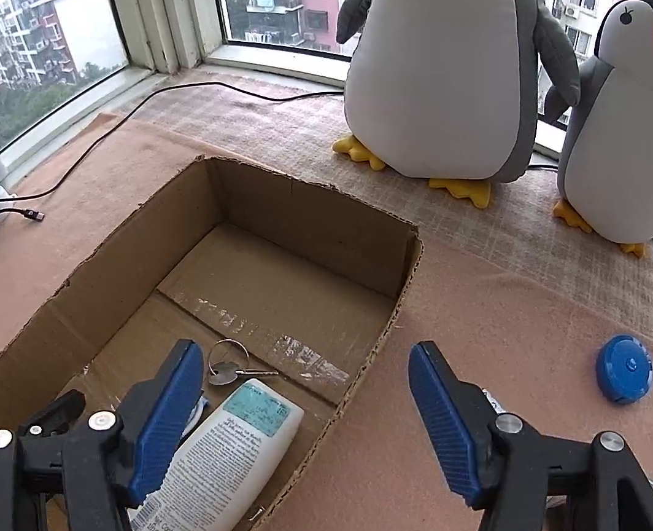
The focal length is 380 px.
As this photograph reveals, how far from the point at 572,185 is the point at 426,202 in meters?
0.133

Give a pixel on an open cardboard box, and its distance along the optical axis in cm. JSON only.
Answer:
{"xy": [291, 214], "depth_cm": 24.7}

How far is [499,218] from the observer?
294mm

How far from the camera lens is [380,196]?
0.312 m

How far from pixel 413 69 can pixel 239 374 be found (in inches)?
9.66

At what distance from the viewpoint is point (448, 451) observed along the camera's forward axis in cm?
7.8

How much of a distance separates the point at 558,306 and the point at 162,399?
26.1 cm

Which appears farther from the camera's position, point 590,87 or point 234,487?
point 590,87

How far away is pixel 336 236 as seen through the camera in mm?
238

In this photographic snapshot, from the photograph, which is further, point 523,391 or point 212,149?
point 212,149

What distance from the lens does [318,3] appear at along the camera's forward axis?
396 mm

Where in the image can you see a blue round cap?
(626, 368)

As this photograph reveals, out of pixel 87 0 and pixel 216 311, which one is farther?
pixel 87 0

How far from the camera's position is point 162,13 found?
42.9 centimetres

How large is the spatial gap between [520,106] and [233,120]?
301 mm

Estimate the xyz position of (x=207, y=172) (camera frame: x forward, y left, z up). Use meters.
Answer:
(0.256, 0.085, 0.066)

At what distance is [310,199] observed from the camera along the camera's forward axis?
0.755 ft

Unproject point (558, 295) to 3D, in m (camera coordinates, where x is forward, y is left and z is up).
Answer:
(0.243, -0.172, -0.024)

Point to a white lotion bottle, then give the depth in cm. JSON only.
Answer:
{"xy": [217, 465], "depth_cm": 15.5}

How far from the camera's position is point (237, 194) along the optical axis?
0.264m
